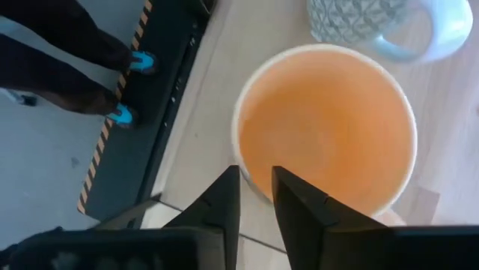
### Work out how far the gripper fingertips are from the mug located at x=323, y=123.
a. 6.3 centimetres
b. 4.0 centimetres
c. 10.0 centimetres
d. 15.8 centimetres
a.

